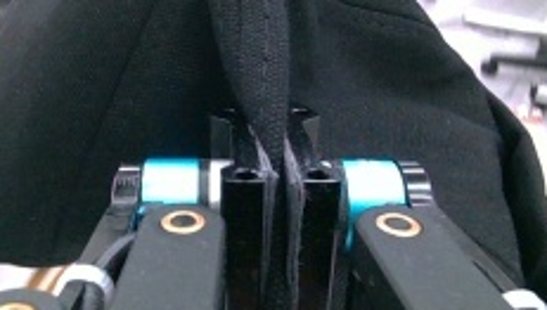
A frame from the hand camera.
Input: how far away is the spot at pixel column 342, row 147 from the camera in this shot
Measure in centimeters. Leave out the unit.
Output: 13.3
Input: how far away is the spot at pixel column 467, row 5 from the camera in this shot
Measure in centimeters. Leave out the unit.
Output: 272.9
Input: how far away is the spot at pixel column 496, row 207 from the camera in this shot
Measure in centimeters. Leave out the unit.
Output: 14.6
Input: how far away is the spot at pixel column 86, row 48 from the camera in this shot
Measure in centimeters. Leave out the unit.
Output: 10.7
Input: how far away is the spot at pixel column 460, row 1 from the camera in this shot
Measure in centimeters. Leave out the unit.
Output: 279.9
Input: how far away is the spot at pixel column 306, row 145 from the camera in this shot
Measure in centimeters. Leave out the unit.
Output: 9.4
